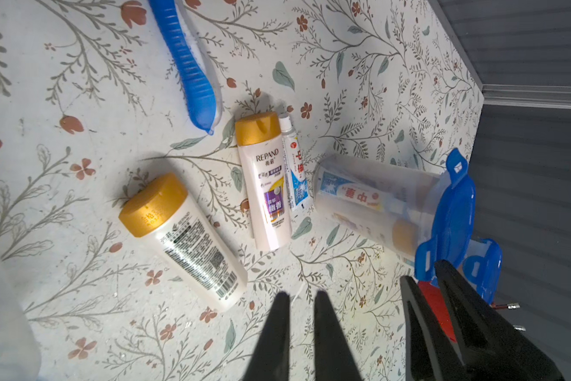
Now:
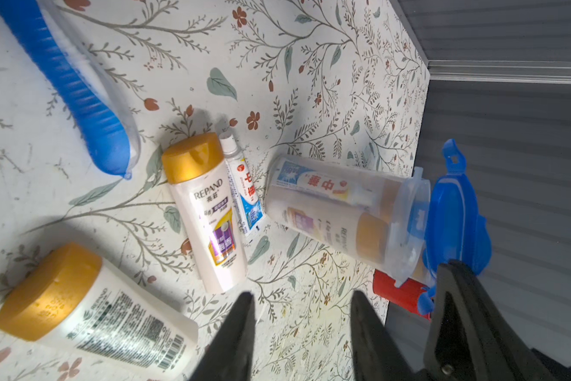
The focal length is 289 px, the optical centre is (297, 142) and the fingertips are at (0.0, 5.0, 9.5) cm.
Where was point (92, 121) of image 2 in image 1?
[193, 85]
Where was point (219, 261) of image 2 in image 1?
[269, 220]
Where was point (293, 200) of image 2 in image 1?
[335, 191]
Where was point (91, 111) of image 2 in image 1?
[193, 77]
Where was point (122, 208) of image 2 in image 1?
[203, 159]
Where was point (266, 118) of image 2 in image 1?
[317, 111]
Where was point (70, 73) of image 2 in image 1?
[184, 48]
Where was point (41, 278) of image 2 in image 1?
[149, 192]
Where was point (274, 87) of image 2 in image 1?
[325, 85]
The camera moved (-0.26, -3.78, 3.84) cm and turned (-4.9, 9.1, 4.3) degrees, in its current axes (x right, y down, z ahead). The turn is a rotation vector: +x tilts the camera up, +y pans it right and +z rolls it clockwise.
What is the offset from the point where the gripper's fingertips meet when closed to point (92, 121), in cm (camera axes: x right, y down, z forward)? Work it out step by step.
Match in image 1: (193, 85)
Lens distortion: small
Corrected for the turn = (193, 85) rotated by (4.9, -9.1, -4.3) degrees = (129, 64)
Parallax in y = 64 - 121 = -57 px
Pixels from centre = 64 - 142 = -78 px
Depth = (focal length * move down - pixels from centre * move ahead) / parallax = (289 * (-3.78) - (-78) * 3.84) / (-57) = (-1092.42 - (-299.52)) / (-57) = -792.9 / (-57) = 13.9 cm
Right of the camera = (x - centre x) * depth / focal length = (92 - 297) * 13.9 / 289 = -9.9 cm
Down from the camera = (y - centre y) * depth / focal length = (121 - 142) * 13.9 / 289 = -1.0 cm
Offset = (right, down, depth) - fingertips = (-9.9, -1.0, 13.9) - (0.0, 5.0, 9.5) = (-9.9, -6.0, 4.4) cm
Is that point where the fingertips would close? no
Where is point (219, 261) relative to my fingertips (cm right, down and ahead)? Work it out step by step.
Match in image 1: (269, 220)
Lens distortion: small
Corrected for the turn = (269, 220) rotated by (4.9, -9.1, -4.3) degrees = (228, 199)
Parallax in y = 199 - 261 = -62 px
Pixels from centre = 199 - 142 = 57 px
Depth = (focal length * move down - pixels from centre * move ahead) / parallax = (289 * (-3.78) - 57 * 3.84) / (-62) = (-1092.42 - 218.88) / (-62) = -1311.3 / (-62) = 21.1 cm
Right of the camera: about -5.8 cm
Down from the camera: about 8.1 cm
Offset = (right, down, depth) - fingertips = (-5.8, 8.1, 21.1) - (0.0, 5.0, 9.5) = (-5.8, 3.1, 11.6) cm
Is that point where the fingertips would close? no
